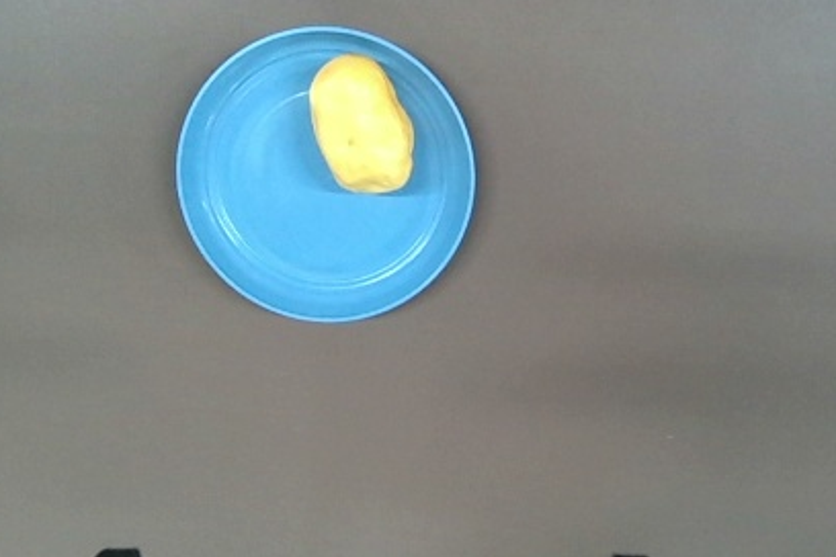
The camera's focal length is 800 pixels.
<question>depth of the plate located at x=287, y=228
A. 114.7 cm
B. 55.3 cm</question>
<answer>B. 55.3 cm</answer>
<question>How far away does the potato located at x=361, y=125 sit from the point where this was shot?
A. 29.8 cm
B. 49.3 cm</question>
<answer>B. 49.3 cm</answer>
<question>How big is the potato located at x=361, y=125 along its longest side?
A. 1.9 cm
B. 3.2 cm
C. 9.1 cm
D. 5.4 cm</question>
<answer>C. 9.1 cm</answer>
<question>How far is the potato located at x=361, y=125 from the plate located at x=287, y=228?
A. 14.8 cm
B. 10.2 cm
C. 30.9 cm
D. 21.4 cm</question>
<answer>B. 10.2 cm</answer>
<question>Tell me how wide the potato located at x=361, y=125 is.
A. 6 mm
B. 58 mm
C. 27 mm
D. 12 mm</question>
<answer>B. 58 mm</answer>
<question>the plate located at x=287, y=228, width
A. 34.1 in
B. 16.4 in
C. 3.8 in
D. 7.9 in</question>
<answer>D. 7.9 in</answer>
